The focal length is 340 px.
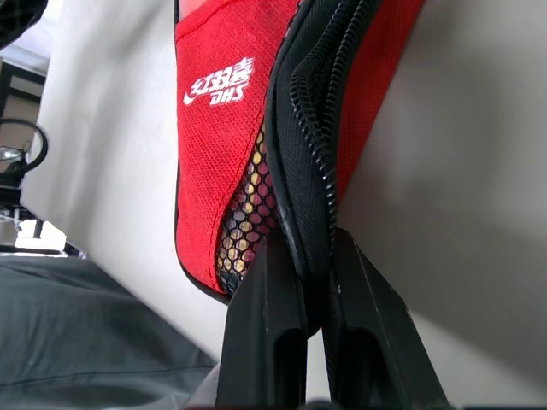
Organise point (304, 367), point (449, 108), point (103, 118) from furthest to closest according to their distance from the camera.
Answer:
point (103, 118) → point (449, 108) → point (304, 367)

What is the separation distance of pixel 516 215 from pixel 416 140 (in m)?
0.032

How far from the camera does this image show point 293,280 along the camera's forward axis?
6.8cm

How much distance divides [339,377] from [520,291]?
1.96 inches

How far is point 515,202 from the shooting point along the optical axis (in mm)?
81

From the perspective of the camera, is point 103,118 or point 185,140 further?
point 103,118

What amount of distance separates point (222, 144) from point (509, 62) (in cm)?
8.4

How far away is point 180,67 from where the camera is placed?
0.164 meters

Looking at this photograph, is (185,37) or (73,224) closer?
(185,37)

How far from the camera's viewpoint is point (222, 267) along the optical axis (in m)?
0.106

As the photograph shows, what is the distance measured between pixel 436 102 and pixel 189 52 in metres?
0.114

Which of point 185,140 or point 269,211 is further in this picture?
point 185,140

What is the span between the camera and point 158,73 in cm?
23.4

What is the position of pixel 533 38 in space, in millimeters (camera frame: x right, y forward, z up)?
(66, 83, 41)

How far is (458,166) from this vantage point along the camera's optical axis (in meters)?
0.089

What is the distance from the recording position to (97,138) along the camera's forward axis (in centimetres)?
30.8

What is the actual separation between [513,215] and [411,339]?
0.045m

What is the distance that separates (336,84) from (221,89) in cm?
6.2

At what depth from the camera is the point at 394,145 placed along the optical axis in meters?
0.101

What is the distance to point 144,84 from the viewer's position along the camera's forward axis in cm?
24.8

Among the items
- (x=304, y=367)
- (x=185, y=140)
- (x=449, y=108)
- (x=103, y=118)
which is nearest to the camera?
(x=304, y=367)

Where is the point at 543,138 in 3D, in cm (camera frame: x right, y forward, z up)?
(6.5, 7.8, 1.6)

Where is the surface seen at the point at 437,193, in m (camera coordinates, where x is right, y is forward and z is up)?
(0.047, 0.094, 0.003)
